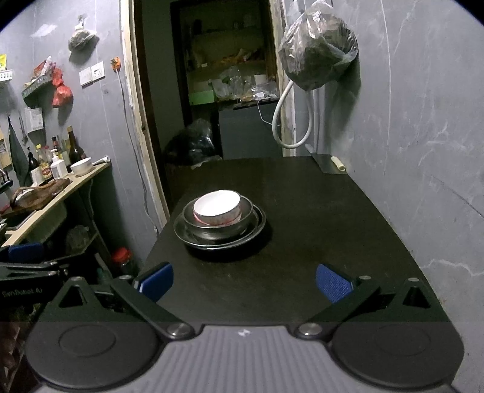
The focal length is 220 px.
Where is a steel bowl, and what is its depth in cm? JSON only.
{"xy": [204, 231], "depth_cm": 37.1}
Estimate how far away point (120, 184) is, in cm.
114.7
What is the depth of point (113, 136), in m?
1.008
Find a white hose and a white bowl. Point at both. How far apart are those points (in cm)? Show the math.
White hose: at (286, 93), depth ≈ 80.6 cm
White bowl: at (217, 208), depth ≈ 38.2 cm
Gap across the image ≈ 51.2 cm
Depth gap = 80.6 − 38.2 = 42.4 cm
Distance = √(gap across the image² + depth gap²) = √(51.2² + 42.4²) = 66.5 cm
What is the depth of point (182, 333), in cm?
5.2
